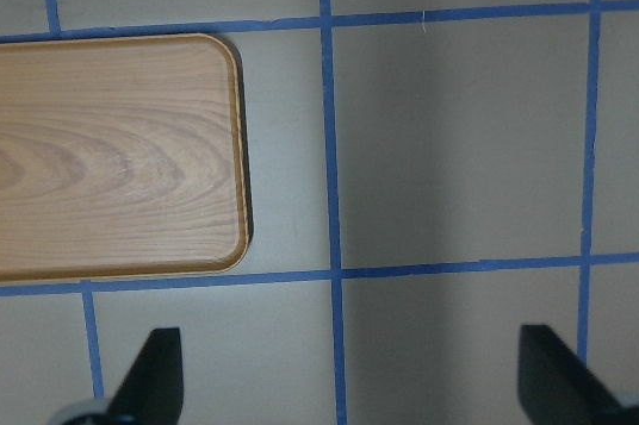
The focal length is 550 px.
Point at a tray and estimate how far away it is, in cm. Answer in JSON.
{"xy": [80, 156], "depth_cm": 51.3}
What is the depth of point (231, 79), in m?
0.502
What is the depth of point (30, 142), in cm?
51.0
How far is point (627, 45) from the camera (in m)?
0.501
